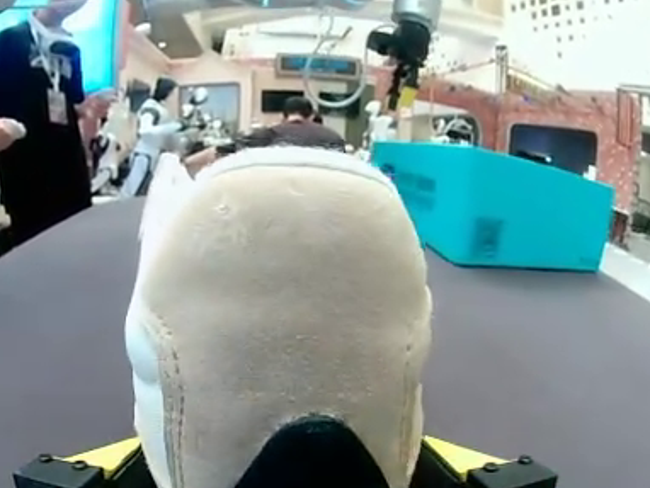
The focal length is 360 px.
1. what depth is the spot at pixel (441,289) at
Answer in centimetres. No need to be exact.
33
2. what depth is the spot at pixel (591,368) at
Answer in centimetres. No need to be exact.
21
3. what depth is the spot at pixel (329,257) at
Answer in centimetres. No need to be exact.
6
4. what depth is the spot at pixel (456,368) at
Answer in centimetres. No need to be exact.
21
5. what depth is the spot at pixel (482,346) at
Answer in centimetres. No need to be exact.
23
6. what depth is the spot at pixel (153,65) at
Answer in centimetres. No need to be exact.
531
